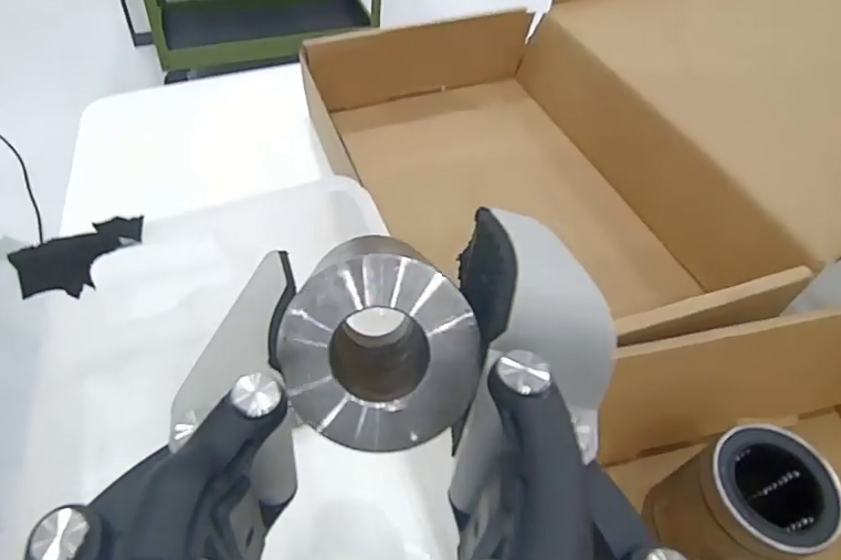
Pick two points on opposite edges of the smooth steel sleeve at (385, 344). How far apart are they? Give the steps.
True size ≈ 3.9 cm
Edges: (319, 431), (441, 274)
Apparent size = √((441 − 319)² + (431 − 274)²) = 199 px
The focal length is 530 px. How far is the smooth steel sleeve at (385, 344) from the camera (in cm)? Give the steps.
Distance from the camera = focal length × true size / apparent size = 530 × 3.9 / 199 = 10.4 cm
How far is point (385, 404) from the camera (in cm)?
10.4
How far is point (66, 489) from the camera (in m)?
0.275
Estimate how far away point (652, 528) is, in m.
0.237
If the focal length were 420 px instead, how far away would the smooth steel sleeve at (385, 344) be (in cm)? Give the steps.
Distance from the camera = focal length × true size / apparent size = 420 × 3.9 / 199 = 8.2 cm
